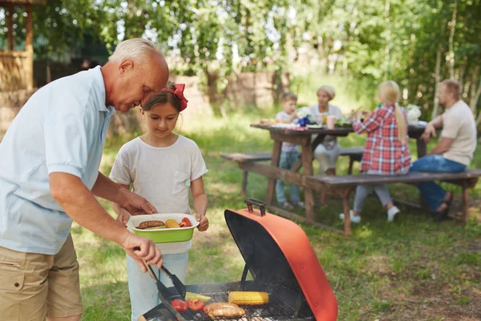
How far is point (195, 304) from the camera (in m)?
2.350
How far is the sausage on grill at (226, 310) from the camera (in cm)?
234.4
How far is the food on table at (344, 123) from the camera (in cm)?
673.4
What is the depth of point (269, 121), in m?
7.195
